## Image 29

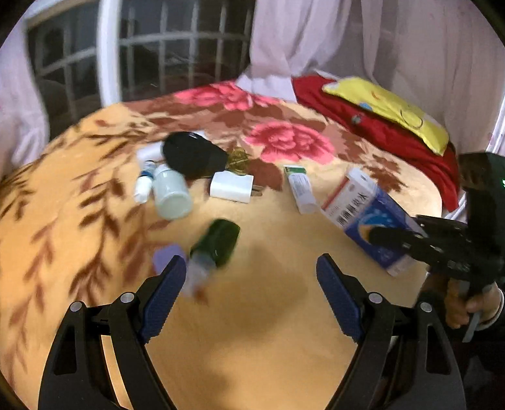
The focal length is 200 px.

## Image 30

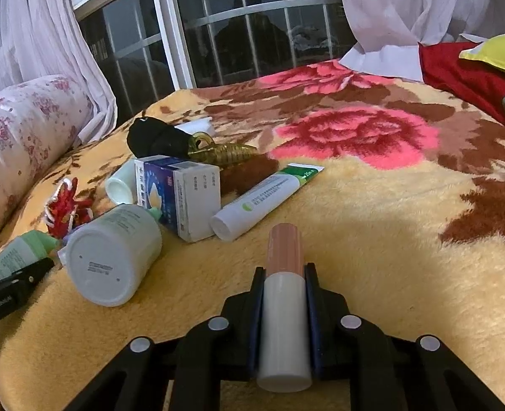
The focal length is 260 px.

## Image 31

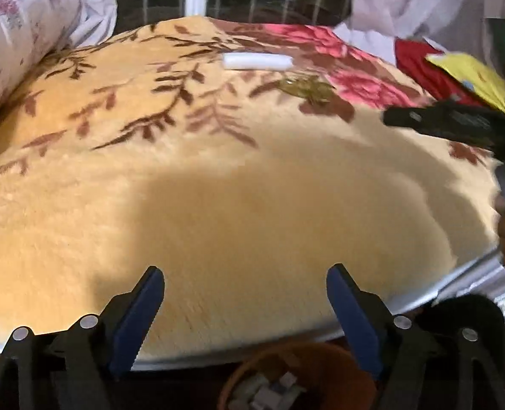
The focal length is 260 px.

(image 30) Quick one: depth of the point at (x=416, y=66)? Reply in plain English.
Depth: 0.383 metres.

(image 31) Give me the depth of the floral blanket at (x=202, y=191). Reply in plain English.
Roughly 0.189 metres.

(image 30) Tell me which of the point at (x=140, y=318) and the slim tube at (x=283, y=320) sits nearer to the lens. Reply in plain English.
Going with the slim tube at (x=283, y=320).

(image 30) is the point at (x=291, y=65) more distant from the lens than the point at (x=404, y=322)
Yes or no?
Yes.

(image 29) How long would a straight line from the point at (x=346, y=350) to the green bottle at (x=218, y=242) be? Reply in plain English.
roughly 0.143 metres

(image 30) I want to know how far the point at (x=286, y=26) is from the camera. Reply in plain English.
0.591 metres, roughly.

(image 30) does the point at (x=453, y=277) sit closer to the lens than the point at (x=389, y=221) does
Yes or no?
Yes.

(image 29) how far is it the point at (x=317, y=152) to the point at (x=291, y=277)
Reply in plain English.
Somewhere around 0.297 metres.

